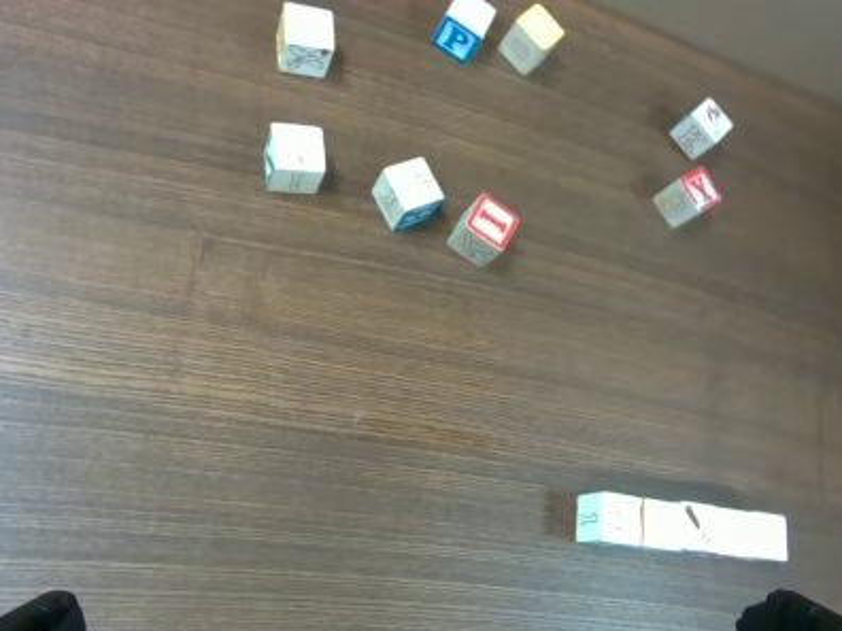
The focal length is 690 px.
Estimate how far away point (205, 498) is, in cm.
36.5
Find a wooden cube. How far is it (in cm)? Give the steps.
Position in the image: (483, 232)
Edge pixels: (466, 256), (501, 207)
Span in the image = sqrt((501 - 466)^2 + (256 - 207)^2) = 60 px
Physical span: about 3.8 cm
Distance = focal length * physical span / span in the image = 690 * 3.8 / 60 = 43.7 cm
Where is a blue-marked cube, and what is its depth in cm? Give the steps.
Position in the image: (409, 194)
Edge pixels: (393, 167), (422, 221)
Span in the image = sqrt((422 - 393)^2 + (221 - 167)^2) = 61 px
Physical span: about 3.7 cm
Distance = focal length * physical span / span in the image = 690 * 3.7 / 61 = 41.9 cm
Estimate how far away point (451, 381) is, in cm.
43.5
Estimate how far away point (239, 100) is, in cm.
43.0
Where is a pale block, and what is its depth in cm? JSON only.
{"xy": [706, 126], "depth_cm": 53.9}
